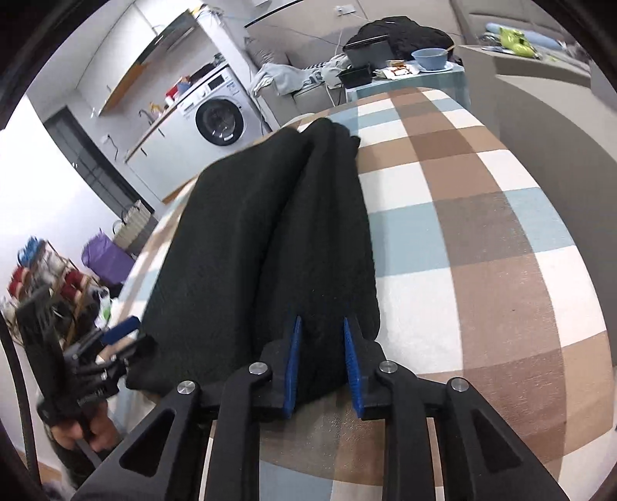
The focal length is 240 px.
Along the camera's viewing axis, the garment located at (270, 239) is 186 millimetres out.
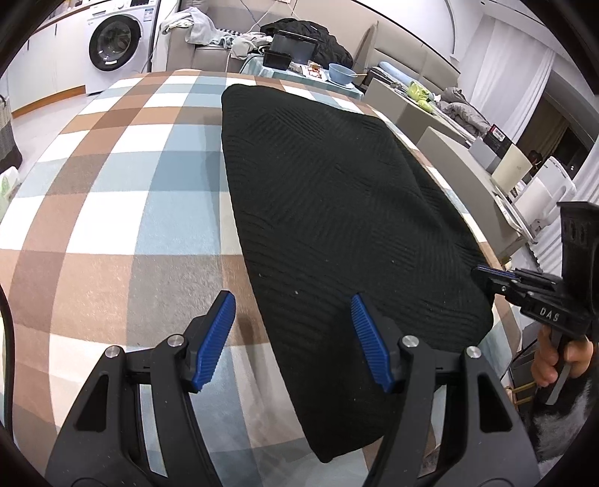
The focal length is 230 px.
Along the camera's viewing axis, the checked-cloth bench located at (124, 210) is 174 millimetres out.
